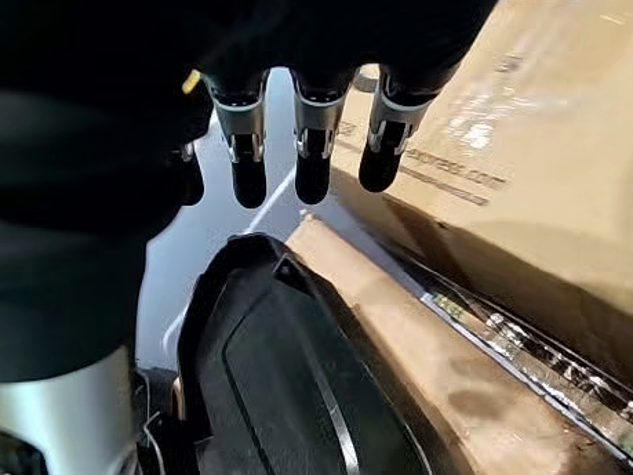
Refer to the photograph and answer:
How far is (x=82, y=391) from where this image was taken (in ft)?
0.204

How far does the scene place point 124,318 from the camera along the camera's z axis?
2.44 inches

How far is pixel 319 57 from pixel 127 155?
47 mm

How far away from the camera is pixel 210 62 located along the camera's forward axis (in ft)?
0.229

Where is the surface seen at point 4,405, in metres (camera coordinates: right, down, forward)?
(-0.044, 0.024, 0.058)

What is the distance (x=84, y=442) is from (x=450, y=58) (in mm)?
97

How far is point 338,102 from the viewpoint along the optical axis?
0.136 meters

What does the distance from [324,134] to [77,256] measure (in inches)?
4.73

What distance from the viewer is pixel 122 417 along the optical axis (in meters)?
0.071

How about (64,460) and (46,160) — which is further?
(64,460)

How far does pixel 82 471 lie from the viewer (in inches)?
2.66

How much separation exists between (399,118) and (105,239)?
0.329 ft

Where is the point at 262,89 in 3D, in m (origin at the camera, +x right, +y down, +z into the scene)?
(-0.015, -0.041, 0.123)

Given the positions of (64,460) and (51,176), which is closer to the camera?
(51,176)

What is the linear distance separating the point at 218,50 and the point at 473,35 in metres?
0.053

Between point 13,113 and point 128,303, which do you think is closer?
point 13,113

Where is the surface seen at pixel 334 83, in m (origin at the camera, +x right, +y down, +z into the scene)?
(0.004, -0.036, 0.107)

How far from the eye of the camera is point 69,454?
2.57 inches

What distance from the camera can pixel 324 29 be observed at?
3.08 inches

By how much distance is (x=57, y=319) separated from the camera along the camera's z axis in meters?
0.053
